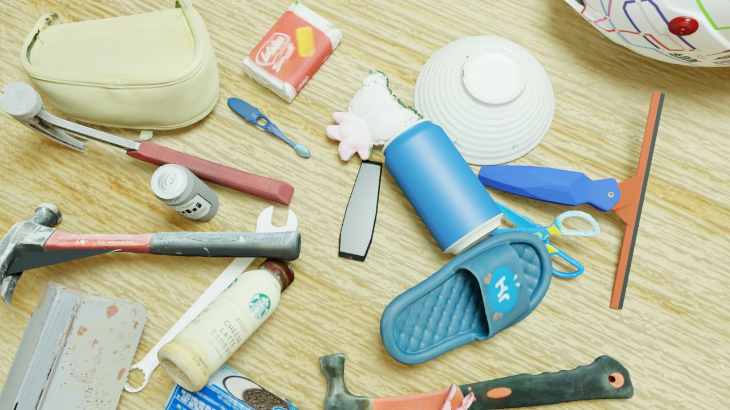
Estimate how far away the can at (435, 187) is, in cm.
59.7
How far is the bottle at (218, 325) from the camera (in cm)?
55.2
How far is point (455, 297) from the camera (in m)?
0.532
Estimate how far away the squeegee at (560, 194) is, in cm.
60.5
